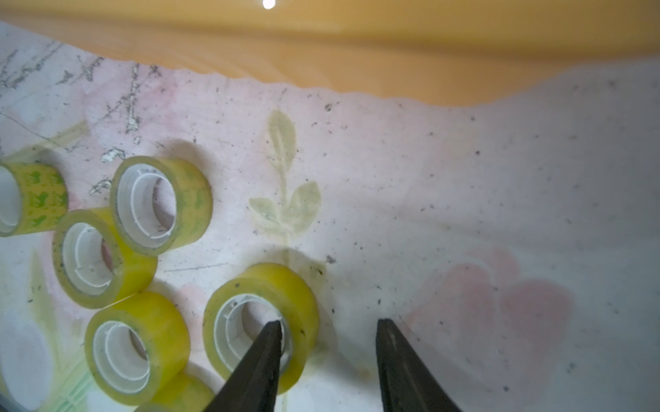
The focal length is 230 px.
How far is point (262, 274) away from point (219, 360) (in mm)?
41

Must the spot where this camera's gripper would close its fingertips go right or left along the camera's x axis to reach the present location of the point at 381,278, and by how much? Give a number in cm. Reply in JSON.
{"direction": "right", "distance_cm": 2.3}

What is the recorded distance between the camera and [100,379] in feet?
0.390

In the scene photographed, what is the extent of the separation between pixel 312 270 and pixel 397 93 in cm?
7.8

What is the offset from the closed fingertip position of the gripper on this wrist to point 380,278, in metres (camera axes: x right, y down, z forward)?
(0.022, -0.021, 0.003)

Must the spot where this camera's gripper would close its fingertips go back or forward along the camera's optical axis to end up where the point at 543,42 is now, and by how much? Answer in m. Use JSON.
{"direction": "back", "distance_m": 0.019}

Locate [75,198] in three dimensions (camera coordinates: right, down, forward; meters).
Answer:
(-0.151, -0.002, 0.139)

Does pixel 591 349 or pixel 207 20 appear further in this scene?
pixel 207 20

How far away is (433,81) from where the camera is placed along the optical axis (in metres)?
0.086

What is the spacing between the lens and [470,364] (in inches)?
3.63

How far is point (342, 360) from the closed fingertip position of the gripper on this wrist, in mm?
20

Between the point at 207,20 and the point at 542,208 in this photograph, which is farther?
the point at 207,20

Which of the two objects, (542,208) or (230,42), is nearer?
(542,208)

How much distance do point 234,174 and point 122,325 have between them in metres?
0.093

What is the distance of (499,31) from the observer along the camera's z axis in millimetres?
79

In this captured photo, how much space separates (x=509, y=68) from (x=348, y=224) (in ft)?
0.253

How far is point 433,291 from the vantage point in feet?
0.306

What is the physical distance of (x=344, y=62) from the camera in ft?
0.305

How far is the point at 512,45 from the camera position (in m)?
0.079

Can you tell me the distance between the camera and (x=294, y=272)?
108mm

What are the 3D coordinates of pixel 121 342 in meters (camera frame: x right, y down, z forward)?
(-0.112, 0.072, 0.127)

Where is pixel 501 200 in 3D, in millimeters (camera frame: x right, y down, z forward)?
(65, -1, 85)

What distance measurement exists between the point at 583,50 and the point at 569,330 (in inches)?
3.54

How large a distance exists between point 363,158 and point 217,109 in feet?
0.242

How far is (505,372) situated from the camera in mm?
89
